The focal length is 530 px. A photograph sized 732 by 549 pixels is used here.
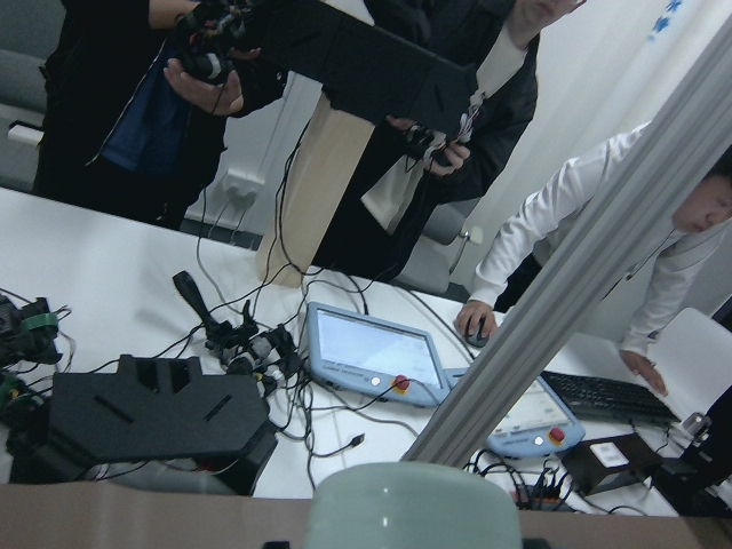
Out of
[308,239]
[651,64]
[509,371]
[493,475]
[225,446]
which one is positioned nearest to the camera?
[509,371]

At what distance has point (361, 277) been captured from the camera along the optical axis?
1.412 m

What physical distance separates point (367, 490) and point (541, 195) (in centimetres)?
142.3

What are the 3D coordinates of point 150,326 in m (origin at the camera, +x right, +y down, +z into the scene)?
(-0.364, 0.082, 0.896)

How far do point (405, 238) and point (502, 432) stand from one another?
1.800 feet

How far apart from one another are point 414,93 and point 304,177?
0.855ft

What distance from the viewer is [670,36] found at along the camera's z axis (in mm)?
2109

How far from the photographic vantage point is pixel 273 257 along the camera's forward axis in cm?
111.7

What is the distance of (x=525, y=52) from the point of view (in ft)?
3.954

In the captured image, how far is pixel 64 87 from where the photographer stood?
1.143m

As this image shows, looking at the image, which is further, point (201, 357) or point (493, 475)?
point (493, 475)

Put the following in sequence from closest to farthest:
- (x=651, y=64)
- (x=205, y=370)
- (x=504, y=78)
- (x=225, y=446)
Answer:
(x=225, y=446) < (x=205, y=370) < (x=504, y=78) < (x=651, y=64)

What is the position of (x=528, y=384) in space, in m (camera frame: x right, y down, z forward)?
(0.172, 0.114, 0.565)

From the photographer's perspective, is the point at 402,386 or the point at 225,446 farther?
the point at 402,386

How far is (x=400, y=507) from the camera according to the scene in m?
0.209

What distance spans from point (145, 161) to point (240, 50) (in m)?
0.510

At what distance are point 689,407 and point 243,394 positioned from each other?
159.6 cm

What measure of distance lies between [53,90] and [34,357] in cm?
77.3

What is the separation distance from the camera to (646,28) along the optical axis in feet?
7.459

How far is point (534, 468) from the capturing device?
3.406 ft

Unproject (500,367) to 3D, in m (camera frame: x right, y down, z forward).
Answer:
(0.136, 0.092, 0.542)

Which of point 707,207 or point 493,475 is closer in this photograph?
point 493,475

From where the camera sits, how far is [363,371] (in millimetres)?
1003
